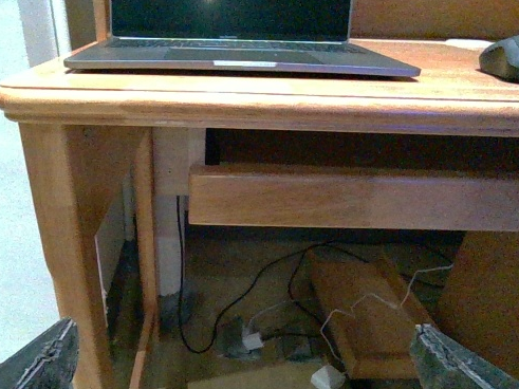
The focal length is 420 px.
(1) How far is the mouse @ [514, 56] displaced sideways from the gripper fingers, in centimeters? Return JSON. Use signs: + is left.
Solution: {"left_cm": -26}
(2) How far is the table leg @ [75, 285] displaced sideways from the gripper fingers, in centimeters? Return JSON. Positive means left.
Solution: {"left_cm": 13}
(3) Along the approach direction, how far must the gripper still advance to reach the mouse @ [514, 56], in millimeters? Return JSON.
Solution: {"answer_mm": 317}
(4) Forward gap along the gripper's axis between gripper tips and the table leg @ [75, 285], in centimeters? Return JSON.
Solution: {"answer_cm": 25}
